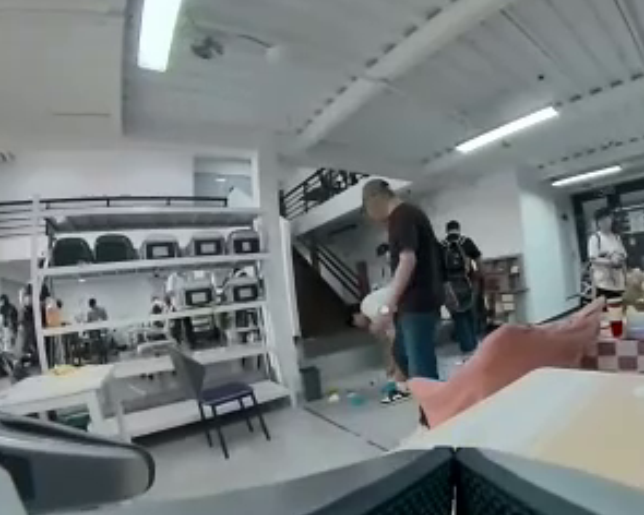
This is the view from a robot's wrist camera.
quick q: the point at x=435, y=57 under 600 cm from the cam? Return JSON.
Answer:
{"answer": true}
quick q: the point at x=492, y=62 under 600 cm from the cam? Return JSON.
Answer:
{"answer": true}
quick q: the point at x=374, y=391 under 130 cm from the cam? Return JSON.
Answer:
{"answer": false}
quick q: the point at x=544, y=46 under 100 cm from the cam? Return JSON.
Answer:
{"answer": false}
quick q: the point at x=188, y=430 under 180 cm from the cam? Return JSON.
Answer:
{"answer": false}
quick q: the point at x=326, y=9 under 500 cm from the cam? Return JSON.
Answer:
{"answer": true}
